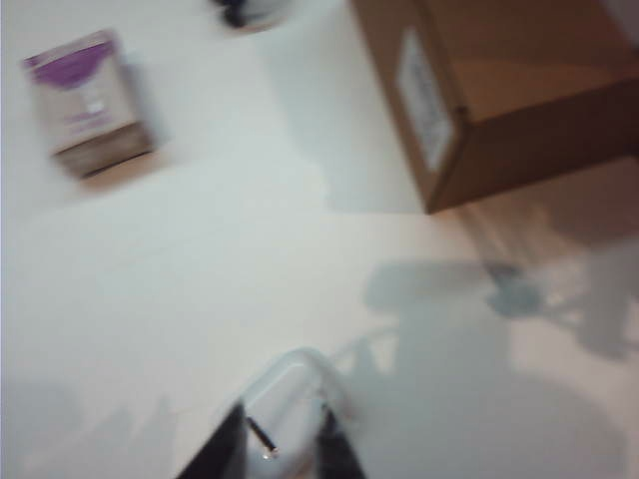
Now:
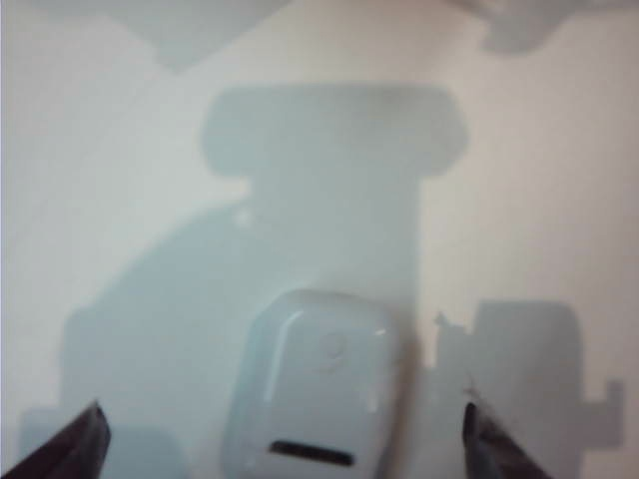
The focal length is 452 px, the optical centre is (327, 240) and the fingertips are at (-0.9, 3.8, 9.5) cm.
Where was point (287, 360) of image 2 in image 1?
[279, 383]
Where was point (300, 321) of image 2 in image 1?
[297, 368]
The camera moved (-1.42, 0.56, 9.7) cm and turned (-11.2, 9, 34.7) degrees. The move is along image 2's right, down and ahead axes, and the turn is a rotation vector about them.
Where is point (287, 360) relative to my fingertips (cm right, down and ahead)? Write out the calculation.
Same point in image 1: (279, 383)
Lens distortion: small
Without the rotation = (279, 383) rotated by (11.2, -9, -34.7) degrees = (276, 319)
Shift in y = 319 − 360 = -41 px
Pixels from centre = 319 − 240 = 79 px
Depth = (focal length × move down − pixels from centre × move ahead) ÷ shift = (452 × 0.56 − 79 × 9.7) ÷ (-41) = (253.12 − 766.3) ÷ (-41) = -513.18 ÷ (-41) = 12.5 cm
Right of the camera = (x − centre x) × depth ÷ focal length = (287 − 327) × 12.5 ÷ 452 = -1.1 cm
Down from the camera = (y − centre y) × depth ÷ focal length = (360 − 240) × 12.5 ÷ 452 = 3.3 cm
From the fingertips = (right, down, depth) − fingertips = (-1.1, 3.3, 12.5) − (-0.9, 3.8, 9.5) = (-0.2, -0.5, 3.0) cm
Would the fingertips close on that exact spot? no
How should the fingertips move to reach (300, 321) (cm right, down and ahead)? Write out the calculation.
Same point in image 1: (297, 368)
Lens distortion: small
Without the rotation = (297, 368) rotated by (11.2, -9, -34.7) degrees = (282, 297)
Shift in y = 297 − 321 = -24 px
Pixels from centre = 297 − 240 = 57 px
Depth = (focal length × move down − pixels from centre × move ahead) ÷ shift = (452 × 0.56 − 57 × 9.7) ÷ (-24) = (253.12 − 552.9) ÷ (-24) = -299.78 ÷ (-24) = 12.5 cm
Right of the camera = (x − centre x) × depth ÷ focal length = (300 − 327) × 12.5 ÷ 452 = -0.7 cm
Down from the camera = (y − centre y) × depth ÷ focal length = (321 − 240) × 12.5 ÷ 452 = 2.2 cm
From the fingertips = (right, down, depth) − fingertips = (-0.7, 2.2, 12.5) − (-0.9, 3.8, 9.5) = (0.2, -1.6, 3.0) cm
Would the fingertips close on that exact spot? no
